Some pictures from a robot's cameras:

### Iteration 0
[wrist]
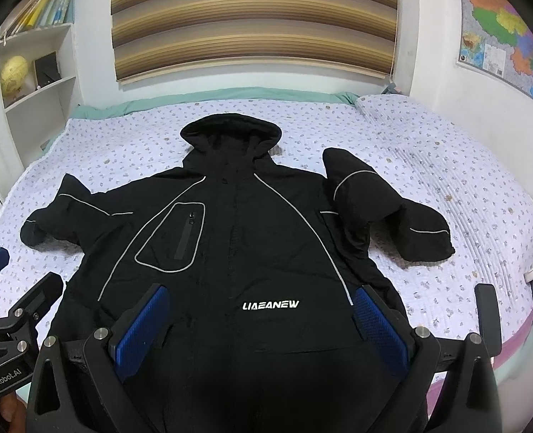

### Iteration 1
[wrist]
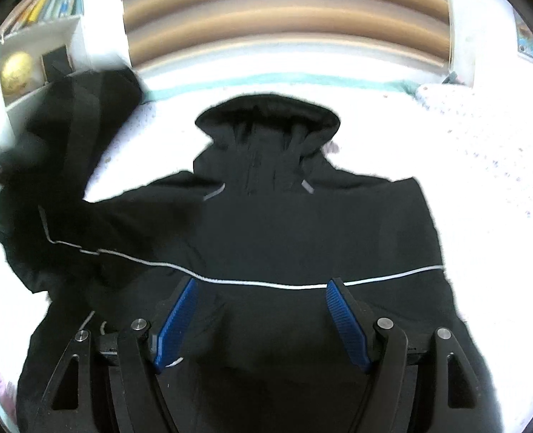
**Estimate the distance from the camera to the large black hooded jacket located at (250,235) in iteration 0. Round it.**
Around 37 cm.


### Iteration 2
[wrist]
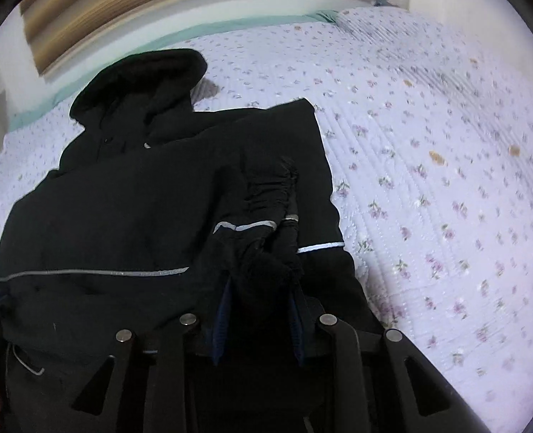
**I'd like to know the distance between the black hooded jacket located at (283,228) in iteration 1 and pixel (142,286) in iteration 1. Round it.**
Around 17 cm.

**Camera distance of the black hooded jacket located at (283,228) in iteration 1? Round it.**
Around 24 cm.

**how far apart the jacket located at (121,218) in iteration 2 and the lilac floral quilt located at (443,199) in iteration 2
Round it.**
Around 30 cm.

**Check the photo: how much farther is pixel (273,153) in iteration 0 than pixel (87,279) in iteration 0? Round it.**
Around 36 cm.

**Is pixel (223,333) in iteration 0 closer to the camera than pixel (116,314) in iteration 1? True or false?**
False.

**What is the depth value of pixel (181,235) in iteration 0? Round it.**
Around 37 cm.

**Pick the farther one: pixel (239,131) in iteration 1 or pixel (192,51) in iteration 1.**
Pixel (192,51) in iteration 1.

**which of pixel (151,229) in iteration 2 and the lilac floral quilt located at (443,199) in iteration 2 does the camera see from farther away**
The lilac floral quilt located at (443,199) in iteration 2.

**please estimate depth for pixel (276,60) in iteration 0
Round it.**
Around 81 cm.

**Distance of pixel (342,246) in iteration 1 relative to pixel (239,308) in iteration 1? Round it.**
Around 12 cm.

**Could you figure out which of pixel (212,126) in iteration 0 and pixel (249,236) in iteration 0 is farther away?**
Pixel (212,126) in iteration 0.

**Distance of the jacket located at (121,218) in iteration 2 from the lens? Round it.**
Around 15 cm.

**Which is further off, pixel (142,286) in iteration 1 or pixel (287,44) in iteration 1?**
Pixel (287,44) in iteration 1.

